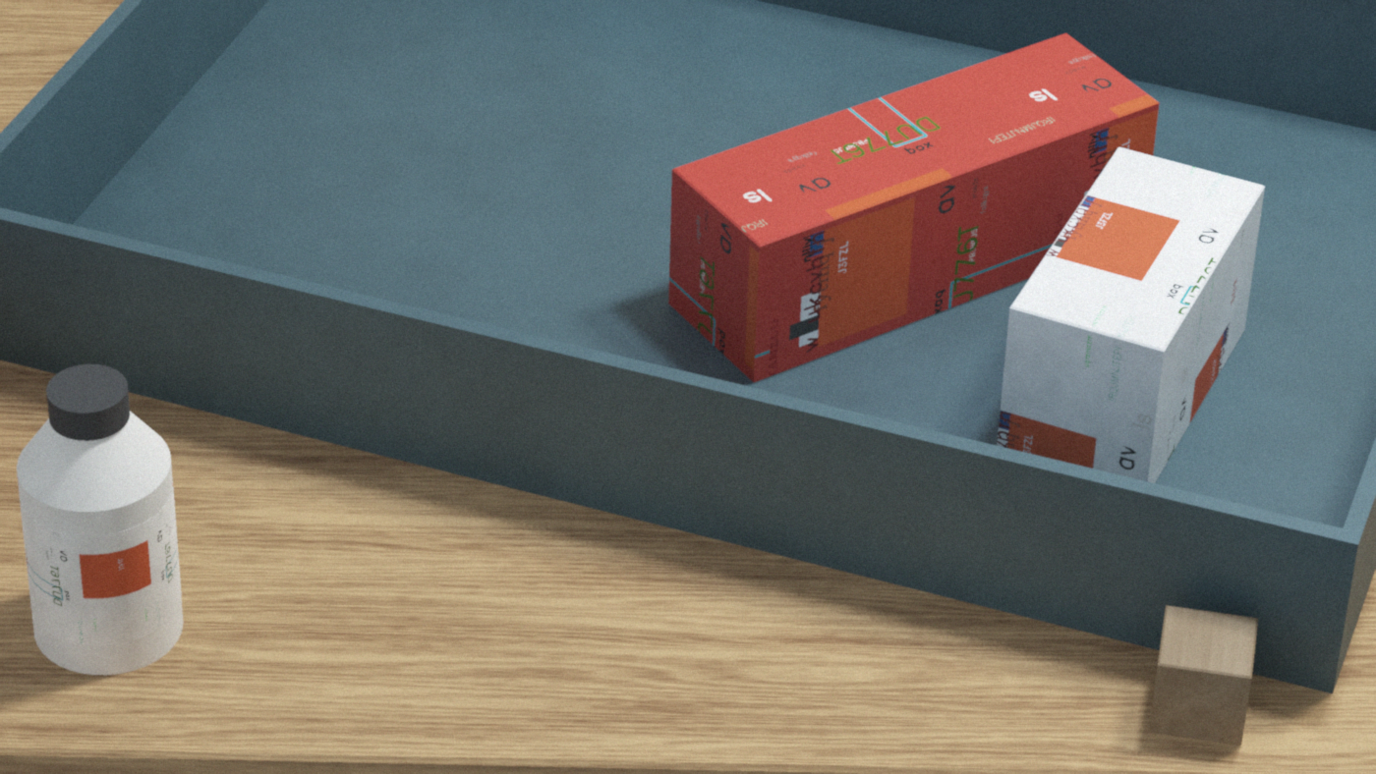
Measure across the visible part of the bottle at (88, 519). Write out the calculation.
True size ~ 5.7 cm
Endpoints: (22, 526), (174, 512)
Apparent size = sqrt((174 - 22)**2 + (526 - 512)**2) = 153 px
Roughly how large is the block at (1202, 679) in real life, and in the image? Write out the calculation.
True size ~ 4.8 cm
Endpoints: (1195, 737), (1212, 612)
Apparent size = sqrt((1212 - 1195)**2 + (737 - 612)**2) = 126 px
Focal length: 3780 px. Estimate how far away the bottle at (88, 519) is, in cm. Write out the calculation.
Distance = focal length * true size / apparent size = 3780 * 5.7 / 153 = 140.8 cm
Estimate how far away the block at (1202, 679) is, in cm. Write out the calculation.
Distance = focal length * true size / apparent size = 3780 * 4.8 / 126 = 144.0 cm
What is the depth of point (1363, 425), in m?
1.592
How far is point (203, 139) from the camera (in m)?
1.742
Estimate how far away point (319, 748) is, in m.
1.423
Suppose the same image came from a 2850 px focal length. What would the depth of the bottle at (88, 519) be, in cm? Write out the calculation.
Distance = focal length * true size / apparent size = 2850 * 5.7 / 153 = 106.2 cm
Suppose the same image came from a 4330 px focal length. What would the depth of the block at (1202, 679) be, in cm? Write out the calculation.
Distance = focal length * true size / apparent size = 4330 * 4.8 / 126 = 165.0 cm
